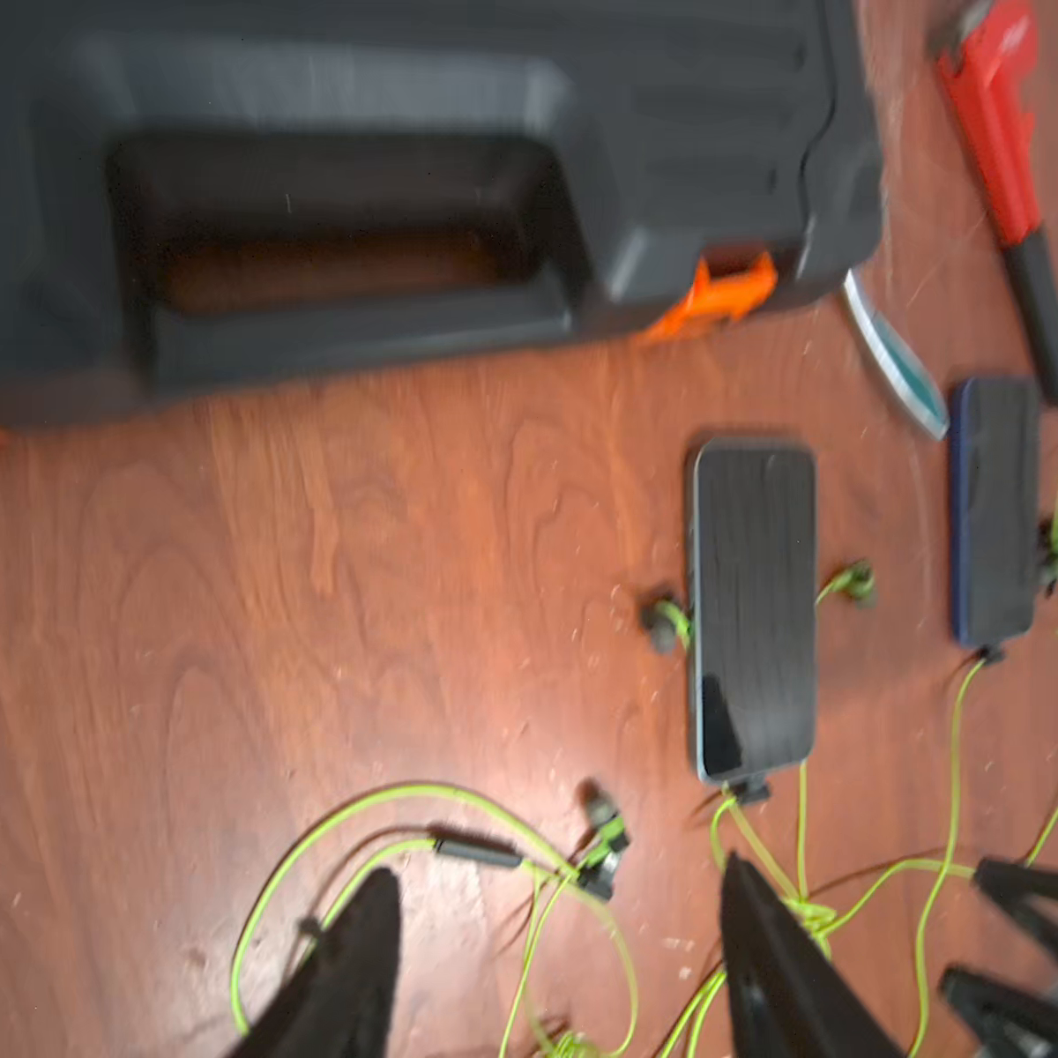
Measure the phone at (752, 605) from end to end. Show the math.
Real size ~ 14.9 cm
Opposite edges: (752, 438), (752, 776)
Size in the image = 776 - 438 = 338 px
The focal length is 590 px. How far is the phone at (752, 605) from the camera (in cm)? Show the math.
Distance from the camera = focal length * real size / size in the image = 590 * 14.9 / 338 = 26.0 cm
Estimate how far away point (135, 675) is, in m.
0.187
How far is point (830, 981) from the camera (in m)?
0.068
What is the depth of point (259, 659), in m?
0.201
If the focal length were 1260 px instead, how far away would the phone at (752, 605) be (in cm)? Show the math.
Distance from the camera = focal length * real size / size in the image = 1260 * 14.9 / 338 = 55.5 cm
